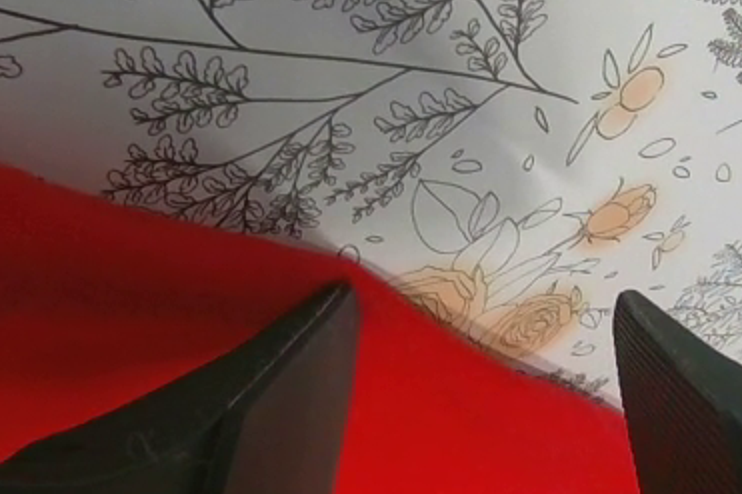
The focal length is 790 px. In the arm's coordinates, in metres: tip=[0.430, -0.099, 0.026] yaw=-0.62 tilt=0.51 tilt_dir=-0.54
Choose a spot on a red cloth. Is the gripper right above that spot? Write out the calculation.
Red cloth: at (27, 305)
Spot straight below the gripper: (443, 250)
Offset right in the picture: about -0.068 m
Offset up in the picture: about 0.029 m (measured parallel to the ground, though from here the point appears below the landing spot)
Picture right, in the arm's axes = (cos(yaw), sin(yaw)) = (cos(-0.62), sin(-0.62)) = (0.814, -0.581)
Picture up, in the arm's axes = (-sin(yaw), cos(yaw)) = (0.581, 0.814)
Move = offset right * picture right + offset up * picture up = -0.068 * (0.814, -0.581) + 0.029 * (0.581, 0.814) = (-0.039, 0.063) m
Target = tip + move = (0.430, -0.099) + (-0.039, 0.063) = (0.391, -0.036) m
Distance to move = sqrt((-0.039)^2 + 0.063^2) = 0.074 m
Lined up (within 0.02 m)? 0.074 >= 0.02, so no
